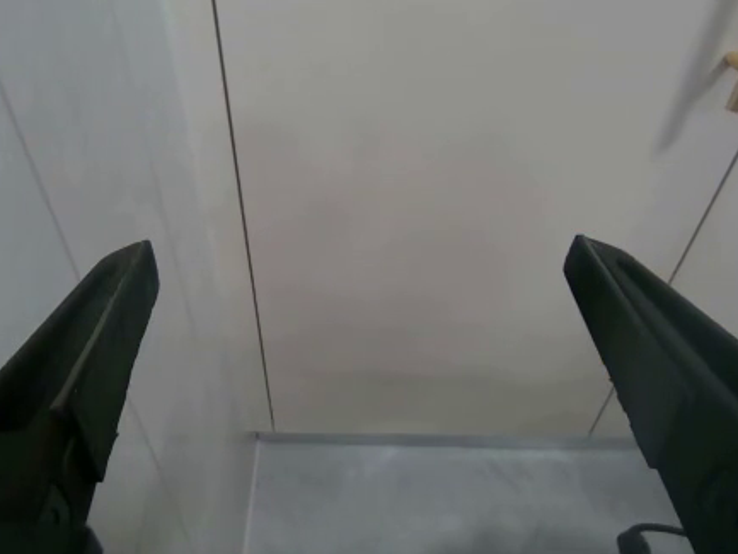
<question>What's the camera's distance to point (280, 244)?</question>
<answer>Roughly 463 millimeters from the viewpoint.</answer>
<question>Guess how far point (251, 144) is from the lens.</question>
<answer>Depth: 393 millimeters.</answer>
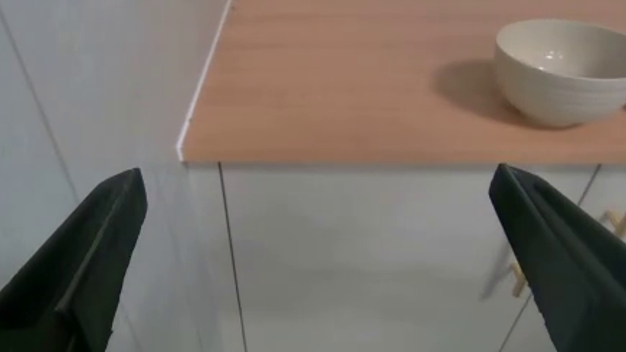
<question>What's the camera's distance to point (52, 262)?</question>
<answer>Roughly 87 millimeters from the viewpoint.</answer>
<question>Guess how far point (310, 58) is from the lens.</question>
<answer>Depth: 605 millimeters.</answer>
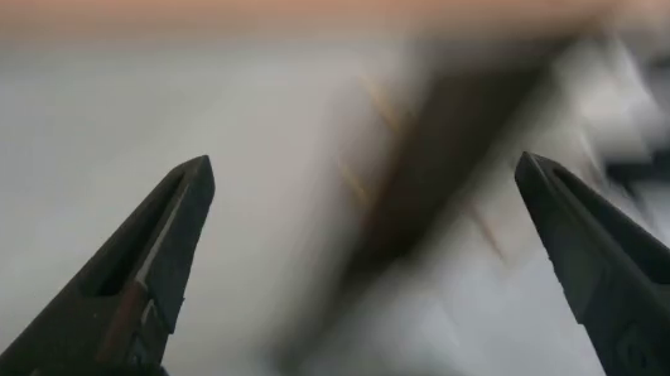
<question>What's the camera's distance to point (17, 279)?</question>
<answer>Roughly 236 millimeters from the viewpoint.</answer>
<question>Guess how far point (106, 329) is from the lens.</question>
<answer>Depth: 72 millimeters.</answer>
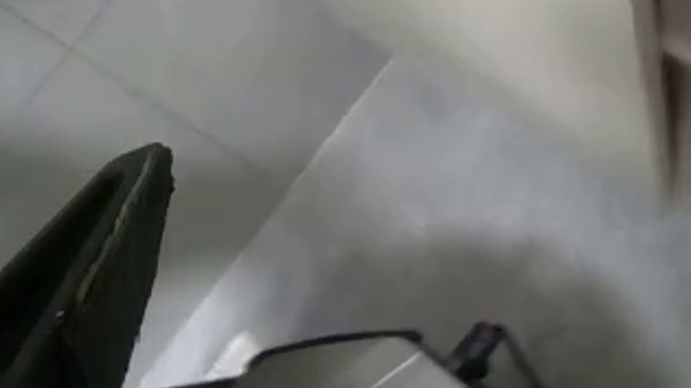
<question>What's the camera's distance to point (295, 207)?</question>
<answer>Roughly 999 millimeters from the viewpoint.</answer>
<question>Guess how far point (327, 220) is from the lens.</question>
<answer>Depth: 970 millimeters.</answer>
